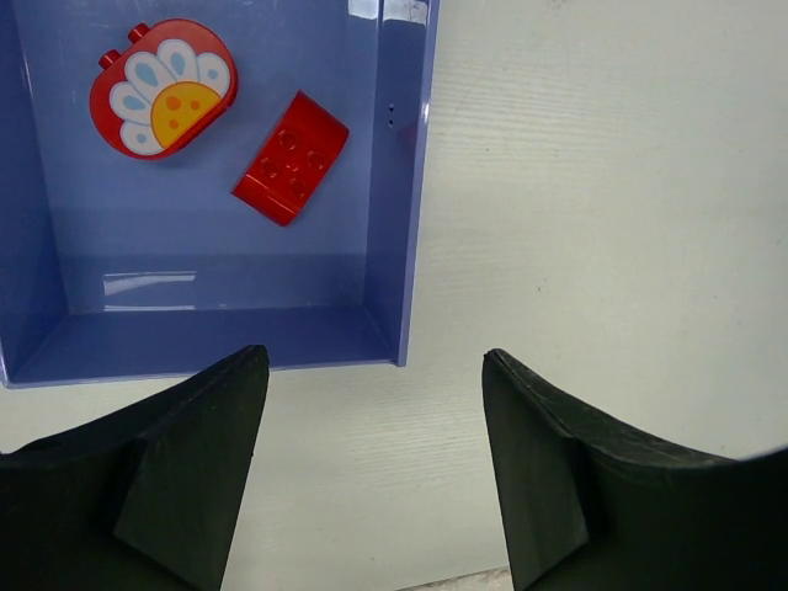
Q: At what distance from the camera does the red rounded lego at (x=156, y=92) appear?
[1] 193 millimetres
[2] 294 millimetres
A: 1
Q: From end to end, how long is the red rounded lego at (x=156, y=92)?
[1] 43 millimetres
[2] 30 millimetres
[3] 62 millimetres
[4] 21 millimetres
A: 3
